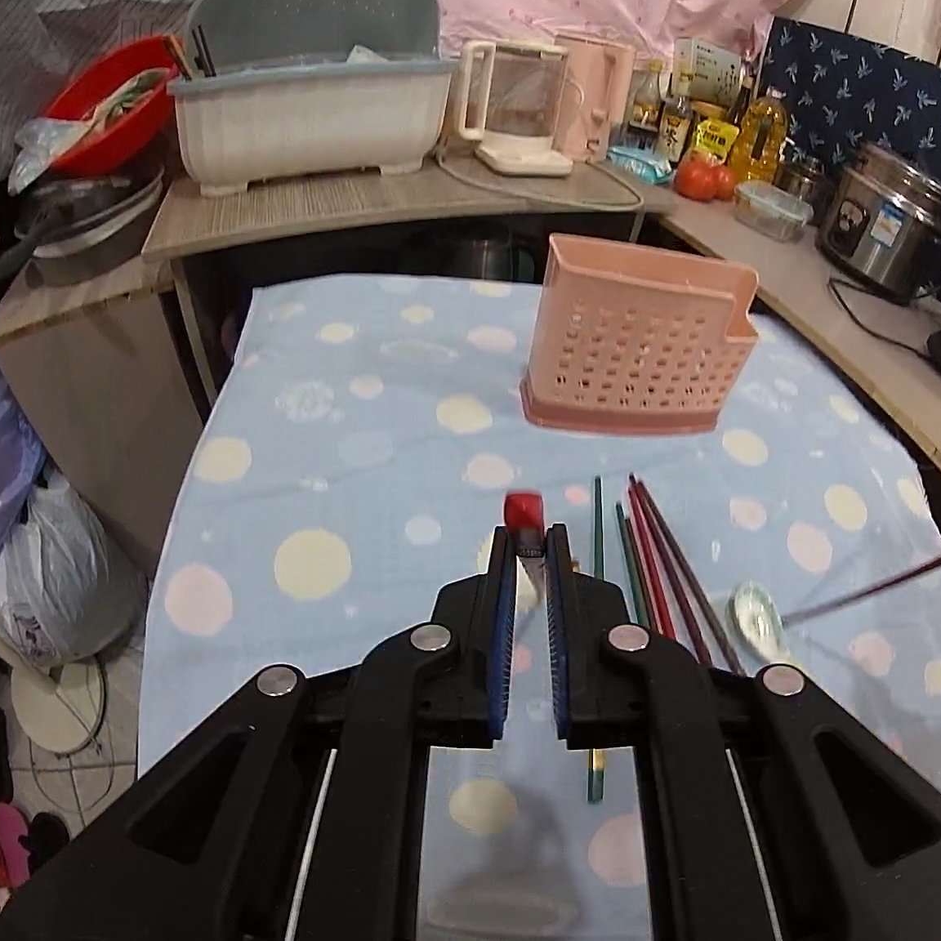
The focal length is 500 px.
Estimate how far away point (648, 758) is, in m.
0.051
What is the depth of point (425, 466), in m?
0.369
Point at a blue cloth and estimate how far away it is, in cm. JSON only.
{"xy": [367, 441], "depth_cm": 37.7}
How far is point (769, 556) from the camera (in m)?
0.354
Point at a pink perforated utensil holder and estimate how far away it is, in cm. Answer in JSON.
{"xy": [644, 337], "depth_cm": 36.9}
